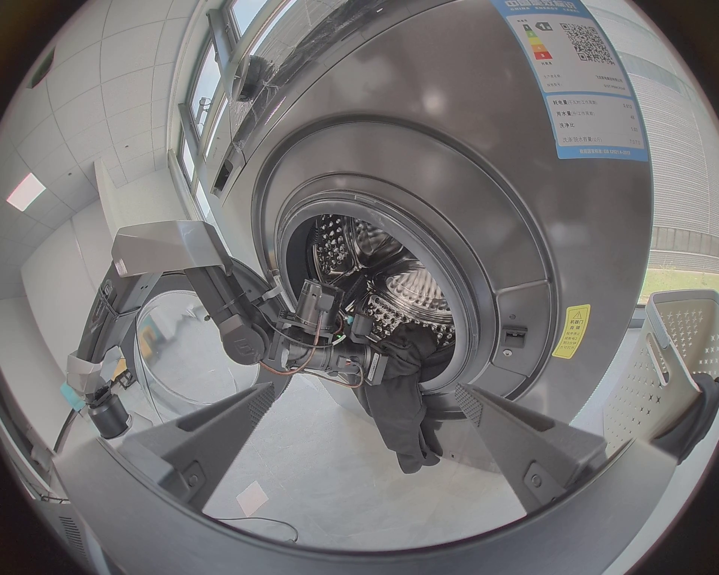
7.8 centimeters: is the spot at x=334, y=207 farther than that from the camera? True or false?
True.

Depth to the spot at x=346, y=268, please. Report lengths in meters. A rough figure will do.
I'd estimate 0.62 meters.

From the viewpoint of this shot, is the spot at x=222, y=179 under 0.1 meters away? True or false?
False.

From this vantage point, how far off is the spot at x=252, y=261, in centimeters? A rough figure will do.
About 39 centimeters from the camera.

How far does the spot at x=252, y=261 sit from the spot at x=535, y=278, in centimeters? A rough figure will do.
Around 46 centimeters, point to point.

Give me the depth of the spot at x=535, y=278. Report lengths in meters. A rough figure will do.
It's about 0.11 meters away.

